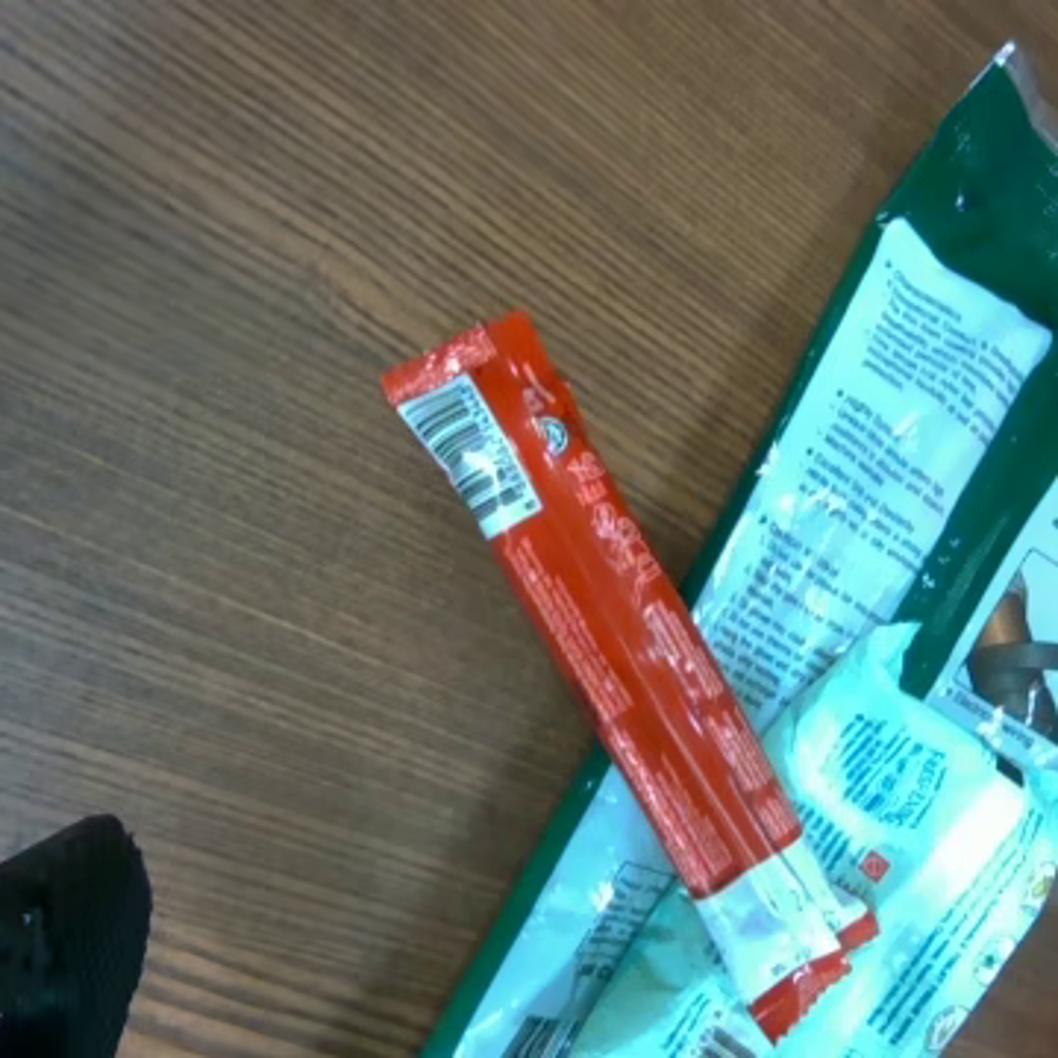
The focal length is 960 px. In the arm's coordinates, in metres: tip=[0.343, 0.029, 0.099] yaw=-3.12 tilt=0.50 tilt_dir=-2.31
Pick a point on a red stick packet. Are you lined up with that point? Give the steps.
Red stick packet: pixel (480, 398)
Where the gripper would land: (447, 640)
Offset right in the picture ≈ 0.005 m
Offset up in the picture ≈ 0.051 m
Picture right, in the arm's axes = (cos(yaw), sin(yaw)) = (cos(-3.12), sin(-3.12)) = (-1.000, -0.022)
Picture up, in the arm's axes = (-sin(yaw), cos(yaw)) = (0.022, -1.000)
Move = offset right × picture right + offset up × picture up = 0.005 × (-1.000, -0.022) + 0.051 × (0.022, -1.000) = (-0.004, -0.051) m
New position = tip + move = (0.343, 0.029) + (-0.004, -0.051) = (0.339, -0.022) m
Distance to move = √((-0.004)² + (-0.051)²) = 0.051 m
Lined up (within 0.02 m)? 0.051 ≥ 0.02, so no
